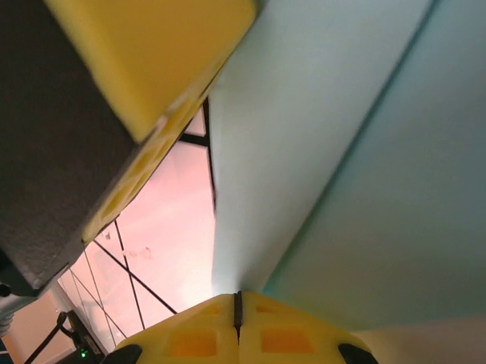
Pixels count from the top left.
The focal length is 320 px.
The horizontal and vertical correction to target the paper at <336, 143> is 20 mm to the right and 52 mm up.
